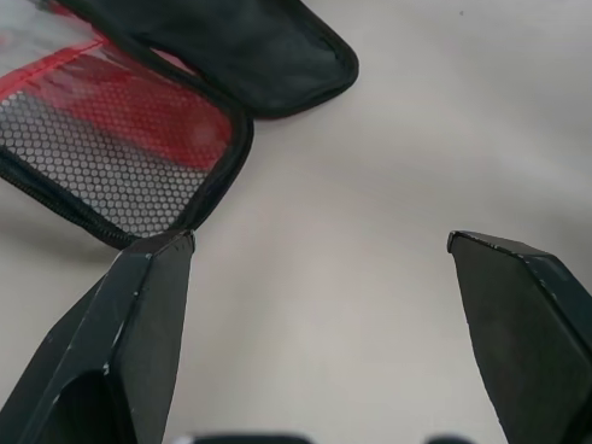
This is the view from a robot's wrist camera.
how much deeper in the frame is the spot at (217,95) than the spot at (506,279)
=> 19.2 cm
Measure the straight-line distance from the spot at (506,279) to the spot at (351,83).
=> 25.4 cm
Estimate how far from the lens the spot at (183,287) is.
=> 9.4 cm
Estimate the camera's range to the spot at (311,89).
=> 30.1 cm
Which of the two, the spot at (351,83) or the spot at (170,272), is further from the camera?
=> the spot at (351,83)
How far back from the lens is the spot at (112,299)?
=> 6.7 cm
